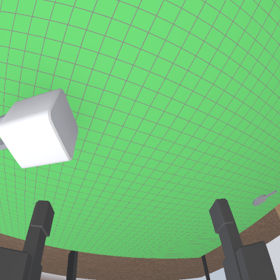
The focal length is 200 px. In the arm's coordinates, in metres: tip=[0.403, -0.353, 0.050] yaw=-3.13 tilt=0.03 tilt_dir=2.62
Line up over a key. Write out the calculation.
Key: pixel (262, 198)
Where the gripper would land: (127, 136)
Gap right in the picture ≈ 0.219 m
Gap up in the picture ≈ -0.122 m
Picture right, in the arm's axes = (cos(yaw), sin(yaw)) = (cos(-3.13), sin(-3.13)) = (-1.000, -0.012)
Picture up, in the arm's axes = (-sin(yaw), cos(yaw)) = (0.012, -1.000)
Move = gap right × picture right + gap up × picture up = 0.219 × (-1.000, -0.012) + (-0.122) × (0.012, -1.000) = (-0.220, 0.119) m
New position = tip + move = (0.403, -0.353) + (-0.220, 0.119) = (0.183, -0.234) m
Distance to move = √((-0.220)² + 0.119²) = 0.250 m
Lined up before the move (within 0.02 m)? 0.250 ≥ 0.02, so no
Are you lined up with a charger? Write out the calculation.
Charger: pixel (39, 130)
Where the gripper would land: (127, 136)
Gap right in the picture ≈ -0.055 m
Gap up in the picture ≈ 0.037 m
Picture right, in the arm's axes = (cos(yaw), sin(yaw)) = (cos(-3.13), sin(-3.13)) = (-1.000, -0.012)
Picture up, in the arm's axes = (-sin(yaw), cos(yaw)) = (0.012, -1.000)
Move = gap right × picture right + gap up × picture up = -0.055 × (-1.000, -0.012) + 0.037 × (0.012, -1.000) = (0.055, -0.036) m
New position = tip + move = (0.403, -0.353) + (0.055, -0.036) = (0.458, -0.389) m
Distance to move = √(0.055² + (-0.036)²) = 0.066 m
Lined up (within 0.02 m)? 0.066 ≥ 0.02, so no
